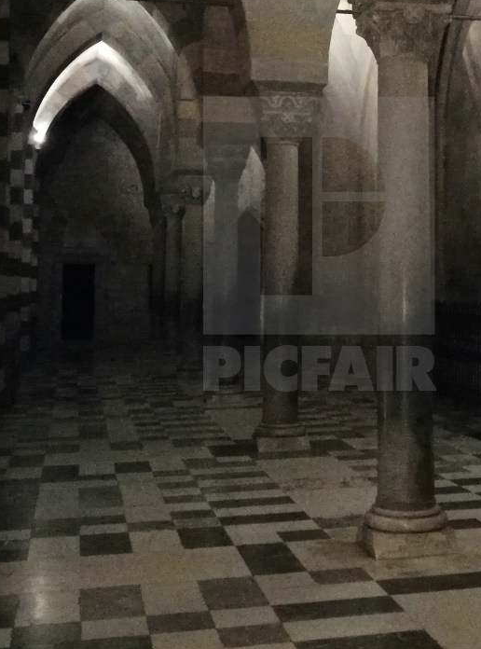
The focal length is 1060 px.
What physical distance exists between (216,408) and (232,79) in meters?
3.93

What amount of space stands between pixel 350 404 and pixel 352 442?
303cm

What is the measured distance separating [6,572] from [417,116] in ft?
10.3

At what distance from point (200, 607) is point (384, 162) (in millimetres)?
2453

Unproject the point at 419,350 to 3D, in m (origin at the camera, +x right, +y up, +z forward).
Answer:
(0.92, -0.13, 5.48)

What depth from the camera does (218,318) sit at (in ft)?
50.4

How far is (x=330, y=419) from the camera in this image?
1108cm

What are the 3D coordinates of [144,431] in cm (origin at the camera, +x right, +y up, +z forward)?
(-90, -99, 1032)

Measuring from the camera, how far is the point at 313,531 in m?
6.26

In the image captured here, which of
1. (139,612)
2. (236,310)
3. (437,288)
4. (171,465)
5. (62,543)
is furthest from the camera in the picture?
(236,310)

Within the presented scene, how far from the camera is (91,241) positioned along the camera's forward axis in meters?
27.1

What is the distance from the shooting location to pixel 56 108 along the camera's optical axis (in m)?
23.6

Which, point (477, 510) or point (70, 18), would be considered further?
point (70, 18)

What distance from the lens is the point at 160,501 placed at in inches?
282

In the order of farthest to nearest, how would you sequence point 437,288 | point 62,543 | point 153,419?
point 437,288 → point 153,419 → point 62,543

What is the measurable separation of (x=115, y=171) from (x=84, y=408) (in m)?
16.0

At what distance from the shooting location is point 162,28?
1639cm

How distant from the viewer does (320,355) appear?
52.4ft

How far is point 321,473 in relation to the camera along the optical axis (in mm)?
8050

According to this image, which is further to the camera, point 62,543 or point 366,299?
point 366,299

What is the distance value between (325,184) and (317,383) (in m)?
3.31

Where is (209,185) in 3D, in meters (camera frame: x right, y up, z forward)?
(-0.43, 1.93, 14.67)

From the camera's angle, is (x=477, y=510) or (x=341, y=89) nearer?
(x=477, y=510)
